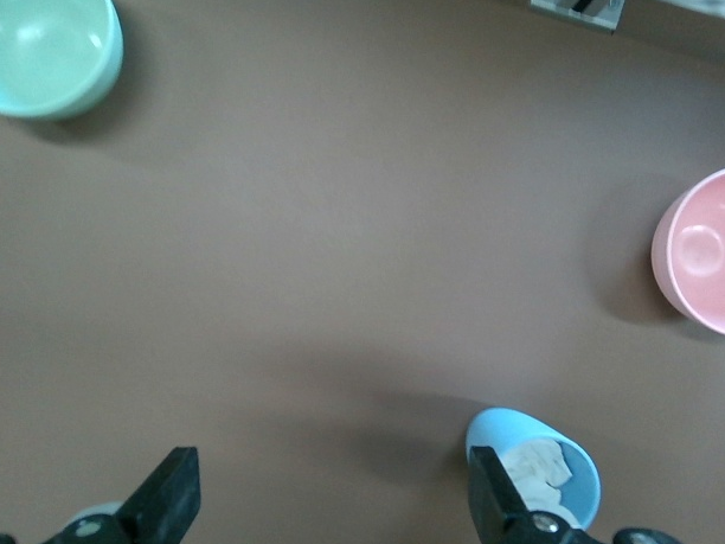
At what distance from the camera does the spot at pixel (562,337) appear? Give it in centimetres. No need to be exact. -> 40cm
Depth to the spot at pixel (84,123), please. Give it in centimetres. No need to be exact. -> 39cm
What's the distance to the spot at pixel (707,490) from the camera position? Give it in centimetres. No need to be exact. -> 40cm
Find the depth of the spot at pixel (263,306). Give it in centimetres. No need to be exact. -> 40cm
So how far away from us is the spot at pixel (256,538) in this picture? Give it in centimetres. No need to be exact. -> 40cm
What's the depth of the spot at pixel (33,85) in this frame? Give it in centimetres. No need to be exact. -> 38cm
